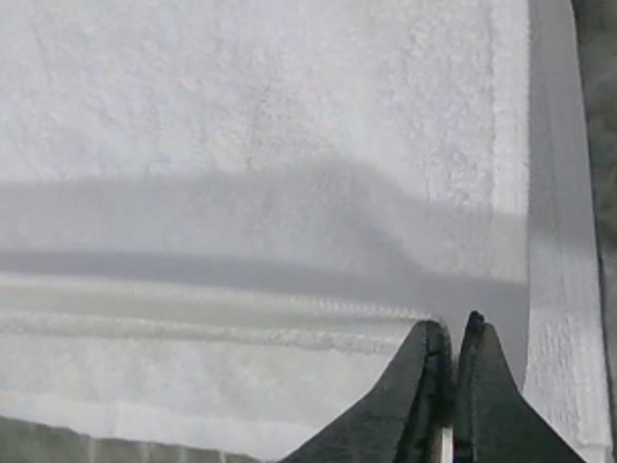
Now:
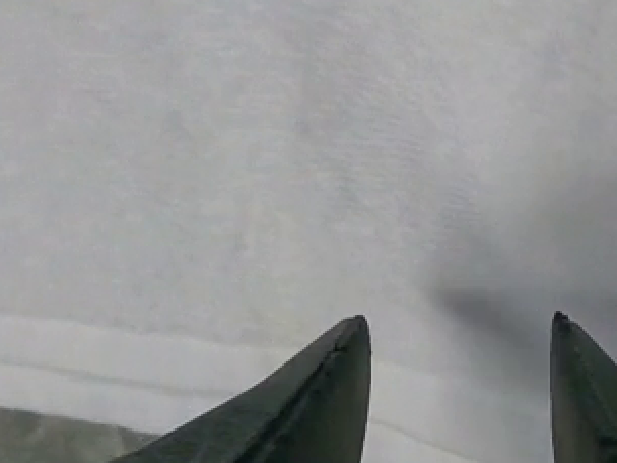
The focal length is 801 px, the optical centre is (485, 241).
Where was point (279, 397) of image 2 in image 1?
on the gripper
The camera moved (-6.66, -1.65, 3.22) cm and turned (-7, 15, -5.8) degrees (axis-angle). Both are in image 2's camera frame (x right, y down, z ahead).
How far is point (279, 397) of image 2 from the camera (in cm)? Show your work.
In image 1: it moves with the camera, so can't triangulate
Depth by eye ≈ 10.4 cm
